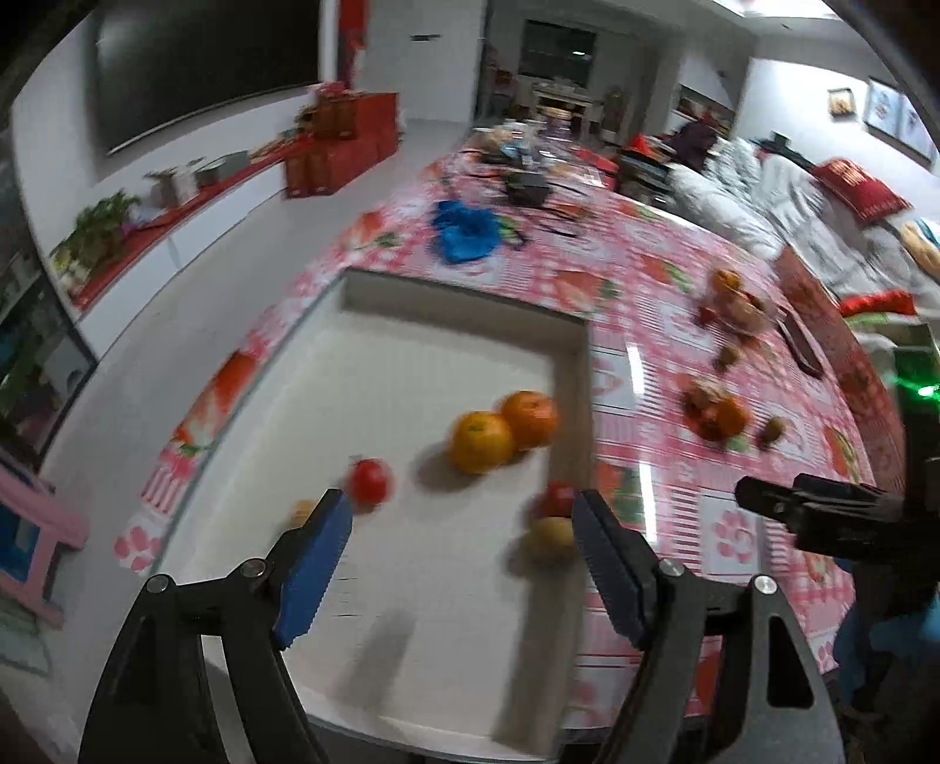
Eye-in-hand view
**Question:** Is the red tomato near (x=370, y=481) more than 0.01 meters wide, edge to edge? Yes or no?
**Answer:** Yes.

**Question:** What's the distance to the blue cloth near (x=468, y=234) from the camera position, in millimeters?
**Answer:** It's about 376 millimeters away.

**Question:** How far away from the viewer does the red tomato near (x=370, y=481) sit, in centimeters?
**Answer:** The camera is 17.7 centimeters from the red tomato near (x=370, y=481).

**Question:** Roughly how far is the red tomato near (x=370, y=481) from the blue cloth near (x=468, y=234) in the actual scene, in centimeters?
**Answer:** Approximately 30.7 centimeters.

